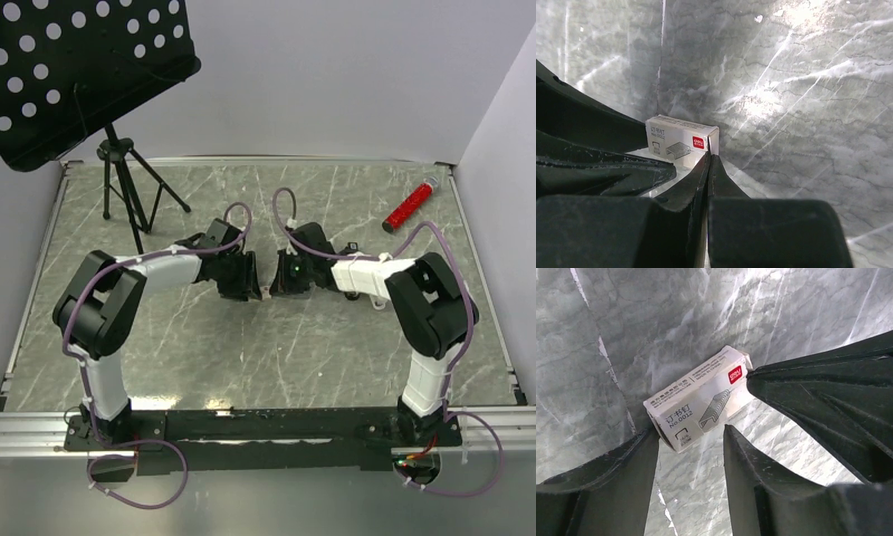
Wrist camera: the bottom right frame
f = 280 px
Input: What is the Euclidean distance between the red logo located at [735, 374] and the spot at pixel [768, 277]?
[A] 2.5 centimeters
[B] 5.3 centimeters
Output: B
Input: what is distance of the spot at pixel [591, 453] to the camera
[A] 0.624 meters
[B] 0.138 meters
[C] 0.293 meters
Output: B
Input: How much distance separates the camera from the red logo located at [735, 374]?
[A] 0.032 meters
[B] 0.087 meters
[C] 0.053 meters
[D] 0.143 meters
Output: D
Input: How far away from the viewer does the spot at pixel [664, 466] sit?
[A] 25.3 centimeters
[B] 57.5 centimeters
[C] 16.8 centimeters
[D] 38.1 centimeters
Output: C
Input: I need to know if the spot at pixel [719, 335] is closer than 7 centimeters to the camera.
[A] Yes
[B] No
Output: B
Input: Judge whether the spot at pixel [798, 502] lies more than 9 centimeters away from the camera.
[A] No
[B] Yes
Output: A
